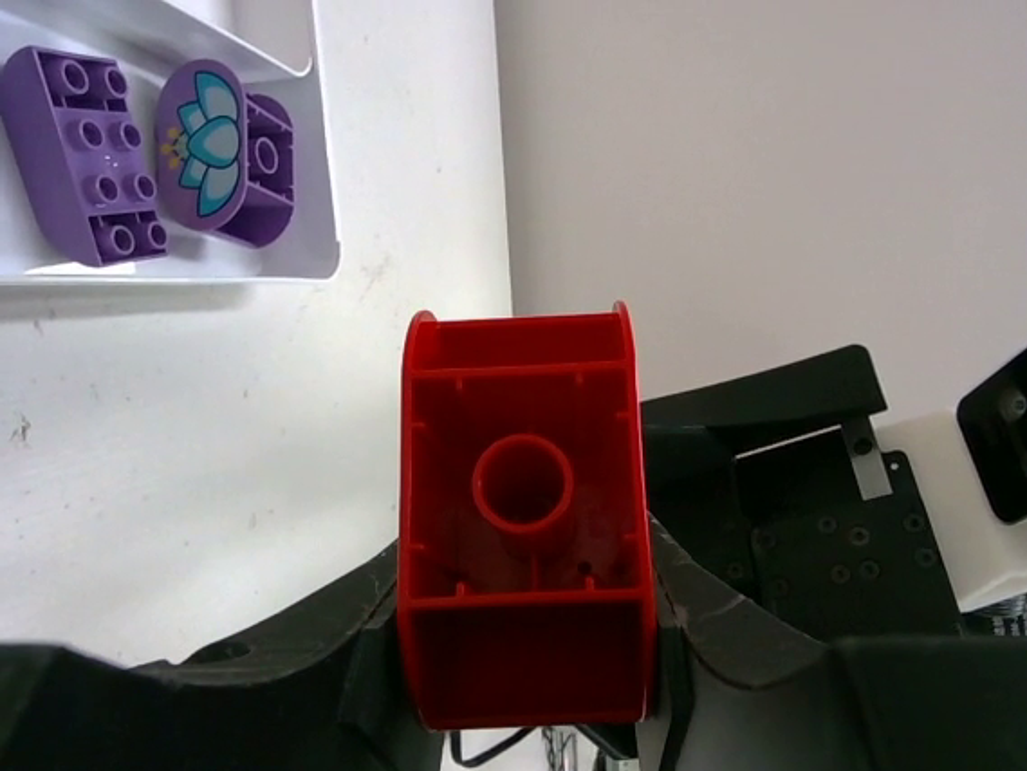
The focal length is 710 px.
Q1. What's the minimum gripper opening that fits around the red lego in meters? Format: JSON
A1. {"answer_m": 0.034}

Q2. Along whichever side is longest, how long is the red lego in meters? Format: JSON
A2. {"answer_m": 0.062}

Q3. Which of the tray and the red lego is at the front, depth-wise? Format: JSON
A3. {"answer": "red lego"}

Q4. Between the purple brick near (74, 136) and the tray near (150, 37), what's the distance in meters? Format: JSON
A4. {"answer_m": 0.064}

